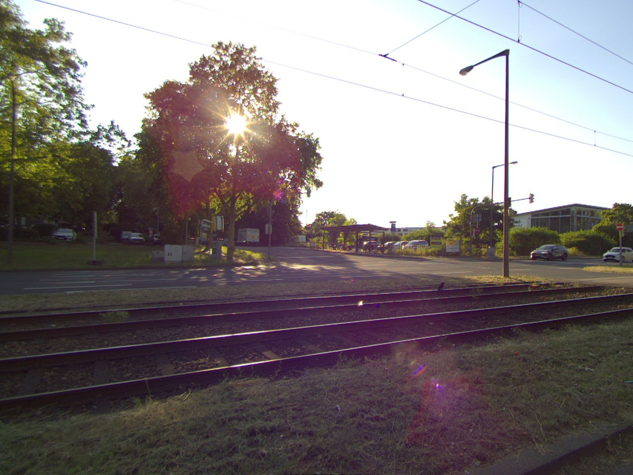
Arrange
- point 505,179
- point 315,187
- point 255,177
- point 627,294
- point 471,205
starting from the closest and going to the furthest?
point 627,294
point 505,179
point 255,177
point 471,205
point 315,187

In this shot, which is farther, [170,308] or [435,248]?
[435,248]

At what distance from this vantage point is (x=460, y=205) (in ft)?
154

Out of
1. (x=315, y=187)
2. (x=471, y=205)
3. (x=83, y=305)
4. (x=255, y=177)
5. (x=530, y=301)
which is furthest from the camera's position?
(x=315, y=187)

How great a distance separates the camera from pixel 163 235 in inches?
1869

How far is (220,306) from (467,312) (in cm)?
564

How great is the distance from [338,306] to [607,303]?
23.7 feet

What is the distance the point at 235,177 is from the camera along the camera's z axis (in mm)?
38387

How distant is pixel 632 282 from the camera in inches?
571

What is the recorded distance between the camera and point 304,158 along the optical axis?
119 ft

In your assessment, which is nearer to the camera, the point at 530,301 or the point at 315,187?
the point at 530,301

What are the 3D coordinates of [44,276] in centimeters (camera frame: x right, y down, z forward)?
(-1109, 154, 1612)

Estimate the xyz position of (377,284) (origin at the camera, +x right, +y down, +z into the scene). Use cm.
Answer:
(204, 149, 1288)

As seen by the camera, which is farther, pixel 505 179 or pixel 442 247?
pixel 442 247

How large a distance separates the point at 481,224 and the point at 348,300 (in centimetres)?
3807

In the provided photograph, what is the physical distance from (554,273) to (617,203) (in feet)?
199

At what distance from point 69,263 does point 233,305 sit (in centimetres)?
1876

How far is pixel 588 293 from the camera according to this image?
1223cm

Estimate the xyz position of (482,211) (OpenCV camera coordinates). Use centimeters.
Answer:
(1910, -293, 4446)

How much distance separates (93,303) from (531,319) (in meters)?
9.15

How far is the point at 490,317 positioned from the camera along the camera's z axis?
8108mm

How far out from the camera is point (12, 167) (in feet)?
93.4

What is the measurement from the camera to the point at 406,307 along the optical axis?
9.15 m
